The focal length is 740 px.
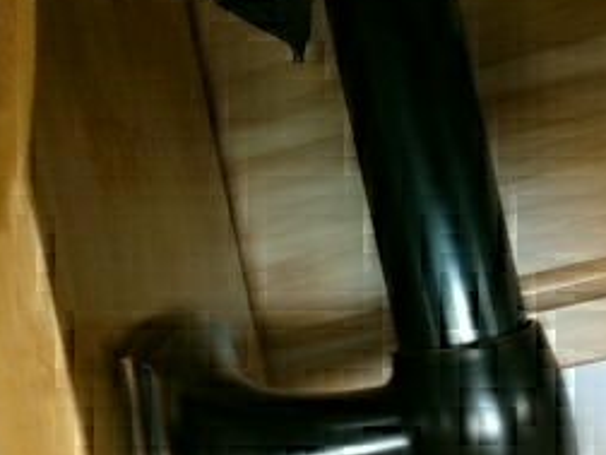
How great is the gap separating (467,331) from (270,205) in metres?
0.101

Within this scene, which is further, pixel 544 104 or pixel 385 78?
pixel 544 104

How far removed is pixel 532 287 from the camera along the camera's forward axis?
0.187m

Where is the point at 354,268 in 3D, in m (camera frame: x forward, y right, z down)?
(0.192, 0.013, 0.011)

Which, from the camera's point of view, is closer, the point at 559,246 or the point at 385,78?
the point at 385,78

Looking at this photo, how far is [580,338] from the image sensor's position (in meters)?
0.186

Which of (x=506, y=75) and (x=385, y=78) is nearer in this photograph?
(x=385, y=78)

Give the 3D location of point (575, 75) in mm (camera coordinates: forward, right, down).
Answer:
(184, 69, -38)

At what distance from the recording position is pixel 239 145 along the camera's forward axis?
0.641 ft

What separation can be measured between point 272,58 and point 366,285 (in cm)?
6.4

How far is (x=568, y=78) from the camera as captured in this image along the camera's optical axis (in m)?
0.184

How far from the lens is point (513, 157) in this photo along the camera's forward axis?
0.186 m

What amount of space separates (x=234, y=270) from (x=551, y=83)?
9.3 centimetres

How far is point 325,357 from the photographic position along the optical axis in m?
0.195

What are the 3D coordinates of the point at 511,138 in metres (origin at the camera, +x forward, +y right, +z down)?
(0.186, 0.053, -0.023)

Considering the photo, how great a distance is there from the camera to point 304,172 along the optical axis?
0.193 meters

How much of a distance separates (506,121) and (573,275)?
0.043 meters

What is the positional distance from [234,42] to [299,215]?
0.157 feet

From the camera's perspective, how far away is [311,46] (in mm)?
191

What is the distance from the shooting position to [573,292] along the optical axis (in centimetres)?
18.6

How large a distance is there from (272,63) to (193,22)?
0.076ft
